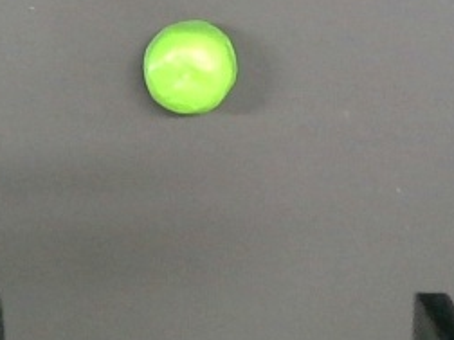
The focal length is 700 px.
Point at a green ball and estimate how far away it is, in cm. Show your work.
Position in the image: (190, 60)
Edges: (190, 20), (190, 114)
Span in pixels = 114 - 20 = 94 px
Physical span ≈ 7.5 cm
Depth = focal length × physical span / span in pixels = 700 × 7.5 / 94 = 55.9 cm
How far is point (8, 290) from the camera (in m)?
0.657
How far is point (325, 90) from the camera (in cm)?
62.2
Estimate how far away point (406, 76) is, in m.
0.619
